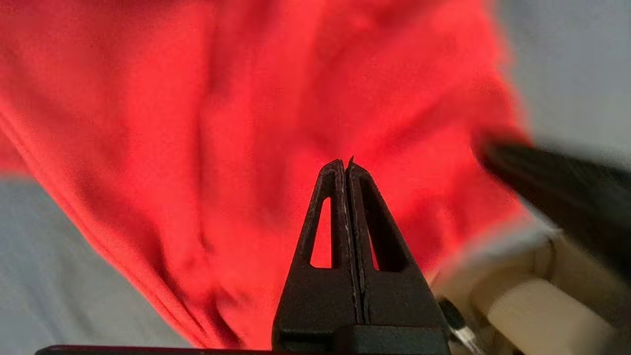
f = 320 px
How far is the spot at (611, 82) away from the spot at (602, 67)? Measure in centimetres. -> 1.6
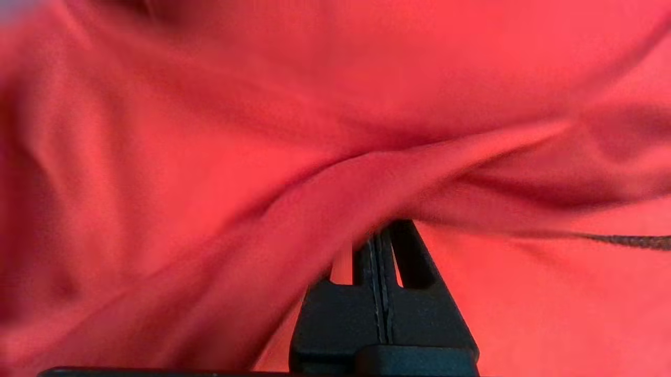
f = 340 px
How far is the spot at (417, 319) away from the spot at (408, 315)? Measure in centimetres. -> 0.2
